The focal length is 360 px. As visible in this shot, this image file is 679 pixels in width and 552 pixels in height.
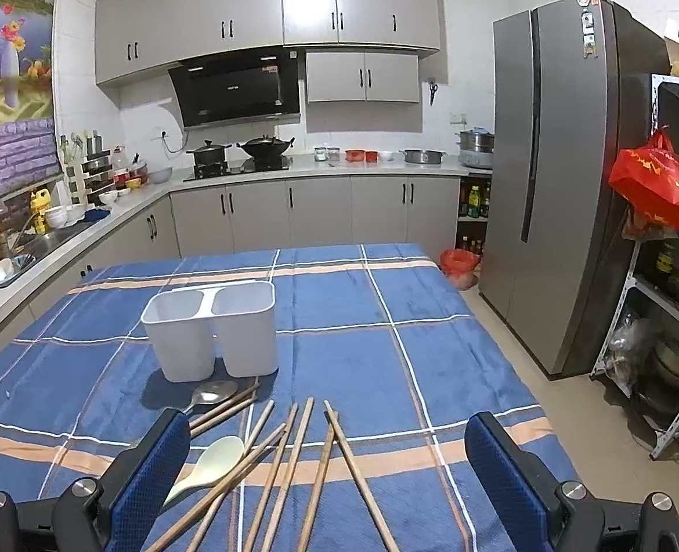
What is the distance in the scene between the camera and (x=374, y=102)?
2.593 meters

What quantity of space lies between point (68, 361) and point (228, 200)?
6.465ft

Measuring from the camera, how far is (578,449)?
107.4 centimetres

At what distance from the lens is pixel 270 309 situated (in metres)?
0.377

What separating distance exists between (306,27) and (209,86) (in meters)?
0.807

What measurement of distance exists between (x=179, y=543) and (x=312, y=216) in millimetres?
2256

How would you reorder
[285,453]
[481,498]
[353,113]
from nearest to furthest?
[481,498], [285,453], [353,113]

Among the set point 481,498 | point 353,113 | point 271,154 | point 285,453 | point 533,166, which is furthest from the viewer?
point 353,113

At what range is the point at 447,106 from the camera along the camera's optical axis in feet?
8.699

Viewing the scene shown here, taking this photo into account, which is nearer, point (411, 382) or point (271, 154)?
point (411, 382)

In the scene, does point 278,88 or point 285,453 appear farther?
point 278,88

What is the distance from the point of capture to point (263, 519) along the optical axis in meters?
0.239

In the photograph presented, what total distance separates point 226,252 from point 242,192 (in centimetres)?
44.4

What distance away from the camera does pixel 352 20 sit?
6.535 ft

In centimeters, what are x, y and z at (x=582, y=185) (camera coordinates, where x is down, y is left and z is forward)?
(-40.1, -100.4, 119.4)

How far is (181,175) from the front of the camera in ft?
7.988

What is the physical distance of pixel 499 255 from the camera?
77.22 inches

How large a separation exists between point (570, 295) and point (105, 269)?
5.639ft

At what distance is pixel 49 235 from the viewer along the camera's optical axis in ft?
4.331

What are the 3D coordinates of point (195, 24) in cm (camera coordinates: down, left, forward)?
(-178.1, 95.5, 186.8)

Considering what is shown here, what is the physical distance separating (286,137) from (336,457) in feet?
8.826

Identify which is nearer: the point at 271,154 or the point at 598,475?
the point at 598,475

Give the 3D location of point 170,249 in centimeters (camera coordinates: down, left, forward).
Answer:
(-19.7, 111.4, 218.2)
